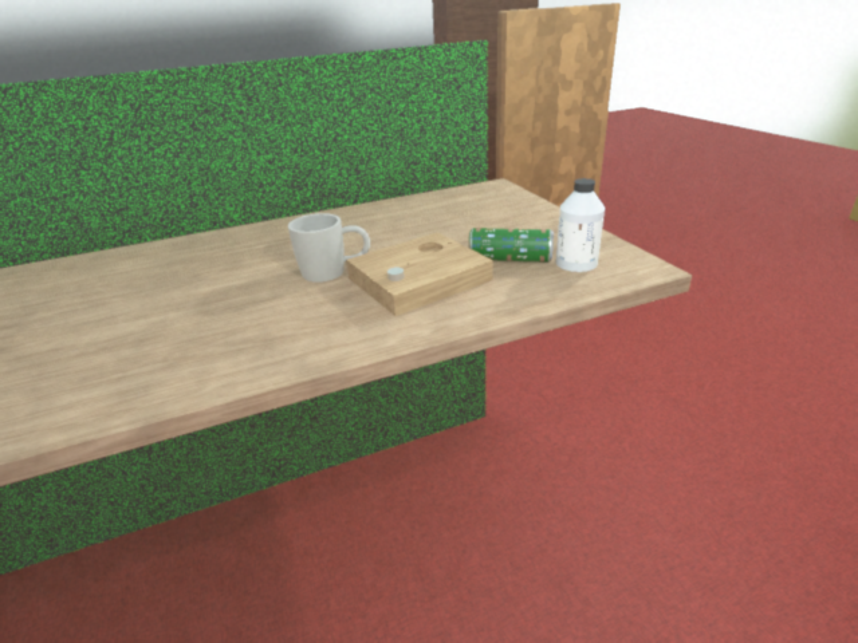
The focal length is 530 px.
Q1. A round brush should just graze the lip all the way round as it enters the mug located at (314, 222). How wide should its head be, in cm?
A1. 7.2

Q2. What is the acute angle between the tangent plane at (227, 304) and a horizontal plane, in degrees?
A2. 0

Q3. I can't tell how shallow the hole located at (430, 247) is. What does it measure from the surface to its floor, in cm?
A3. 0.9

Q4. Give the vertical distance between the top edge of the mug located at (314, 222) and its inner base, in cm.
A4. 8.5

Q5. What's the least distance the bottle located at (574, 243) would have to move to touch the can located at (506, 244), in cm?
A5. 0.7

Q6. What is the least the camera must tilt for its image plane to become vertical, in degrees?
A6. 31

